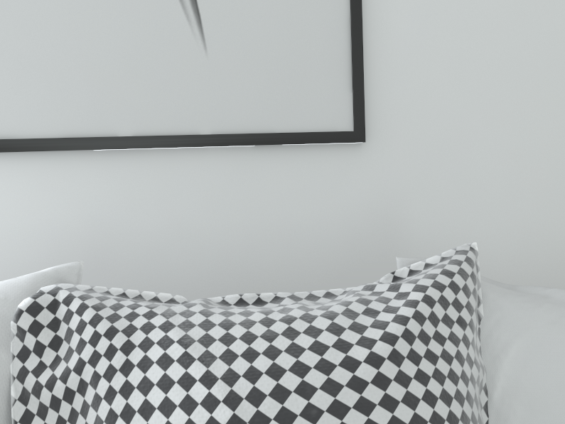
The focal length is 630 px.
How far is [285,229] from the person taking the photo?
1081 mm

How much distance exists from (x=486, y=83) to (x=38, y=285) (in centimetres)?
84

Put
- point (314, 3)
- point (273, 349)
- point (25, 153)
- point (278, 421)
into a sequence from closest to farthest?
point (278, 421)
point (273, 349)
point (25, 153)
point (314, 3)

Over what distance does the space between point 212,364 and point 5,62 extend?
62cm

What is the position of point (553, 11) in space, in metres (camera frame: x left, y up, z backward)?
(-0.51, 0.38, -1.16)

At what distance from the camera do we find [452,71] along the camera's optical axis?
1.13 metres

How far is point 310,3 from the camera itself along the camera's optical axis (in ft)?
3.45

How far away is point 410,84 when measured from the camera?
111 cm

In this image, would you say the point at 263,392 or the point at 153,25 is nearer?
the point at 263,392

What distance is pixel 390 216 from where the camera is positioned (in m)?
1.12

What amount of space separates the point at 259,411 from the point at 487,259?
73 centimetres

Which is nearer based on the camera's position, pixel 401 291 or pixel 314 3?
pixel 401 291

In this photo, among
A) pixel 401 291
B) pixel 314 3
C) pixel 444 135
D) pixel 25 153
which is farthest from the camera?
pixel 444 135

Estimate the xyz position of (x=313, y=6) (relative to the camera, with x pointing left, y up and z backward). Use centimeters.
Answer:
(-5, 35, -105)

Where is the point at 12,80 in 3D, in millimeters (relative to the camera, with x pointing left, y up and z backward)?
(406, 198, -962)

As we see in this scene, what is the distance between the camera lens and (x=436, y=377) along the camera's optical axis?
62 cm

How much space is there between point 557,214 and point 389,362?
0.74m

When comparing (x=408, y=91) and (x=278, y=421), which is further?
(x=408, y=91)

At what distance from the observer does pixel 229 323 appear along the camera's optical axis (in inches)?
25.7

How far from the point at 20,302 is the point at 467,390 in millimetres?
466

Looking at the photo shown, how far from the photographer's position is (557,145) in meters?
1.18

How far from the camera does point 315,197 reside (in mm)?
1088

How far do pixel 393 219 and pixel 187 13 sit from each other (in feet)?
1.62
